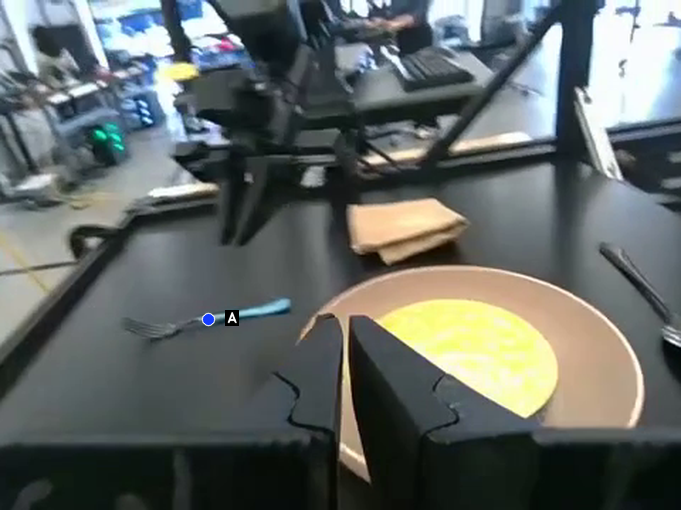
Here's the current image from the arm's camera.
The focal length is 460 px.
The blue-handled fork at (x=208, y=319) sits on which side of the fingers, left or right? Easy: left.
